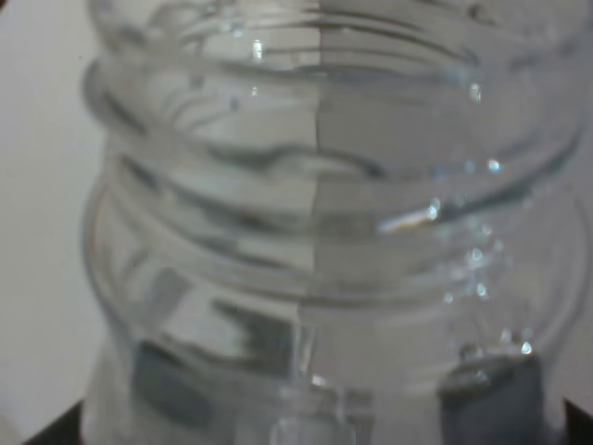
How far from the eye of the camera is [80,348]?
0.712 feet

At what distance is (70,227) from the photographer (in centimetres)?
21.4

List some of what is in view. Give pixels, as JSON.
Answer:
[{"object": "bottle", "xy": [315, 233]}]

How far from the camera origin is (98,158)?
22.3 centimetres
